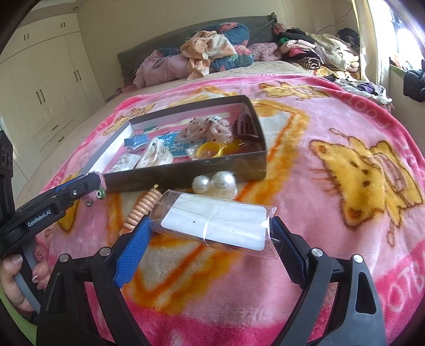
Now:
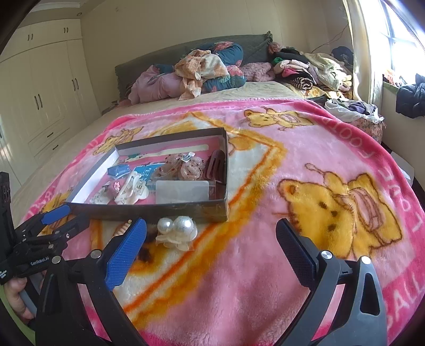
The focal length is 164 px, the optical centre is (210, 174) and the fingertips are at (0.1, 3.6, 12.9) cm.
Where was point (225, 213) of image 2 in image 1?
[265, 168]
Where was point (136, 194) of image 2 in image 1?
[160, 159]
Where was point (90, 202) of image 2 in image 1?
[108, 173]
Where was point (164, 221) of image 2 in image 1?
[201, 179]
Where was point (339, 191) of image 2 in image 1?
[364, 153]
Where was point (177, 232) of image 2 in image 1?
[218, 190]
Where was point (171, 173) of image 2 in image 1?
[198, 134]
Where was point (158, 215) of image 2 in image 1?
[191, 176]
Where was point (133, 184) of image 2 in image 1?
[157, 148]
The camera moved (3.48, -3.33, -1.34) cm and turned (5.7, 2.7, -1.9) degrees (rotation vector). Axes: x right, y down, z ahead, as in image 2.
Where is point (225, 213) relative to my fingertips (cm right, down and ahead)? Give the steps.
In image 1: (265, 168)
Lens distortion: small
With the camera's turn undone = (265, 168) rotated by (-5.7, -2.7, 1.9) degrees = (257, 186)
Disparity in x = 257 - 225 = 32 px
Pixels from centre = 257 - 210 = 47 px
Depth = (focal length * move right - pixels from centre * move ahead) / disparity = (164 * 3.48 - 47 * (-1.34)) / 32 = (570.72 - (-62.98)) / 32 = 633.7 / 32 = 19.8 cm
Right of the camera = (x - centre x) * depth / focal length = (225 - 210) * 19.8 / 164 = 1.8 cm
Down from the camera = (y - centre y) * depth / focal length = (213 - 174) * 19.8 / 164 = 4.7 cm
From the fingertips = (right, down, depth) - fingertips = (1.8, 4.7, 19.8) - (0.1, 3.6, 12.9) = (1.7, 1.1, 6.9) cm
Between the fingers? no
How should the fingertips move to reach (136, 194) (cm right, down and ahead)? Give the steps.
In image 1: (160, 159)
Lens distortion: too large to triangulate
Estimated depth: about 23.8 cm
Right of the camera: about -11.7 cm
Down from the camera: about 3.1 cm
From the fingertips = (right, down, depth) - fingertips = (-11.7, 3.1, 23.8) - (0.1, 3.6, 12.9) = (-11.8, -0.5, 10.9) cm
Between the fingers? no
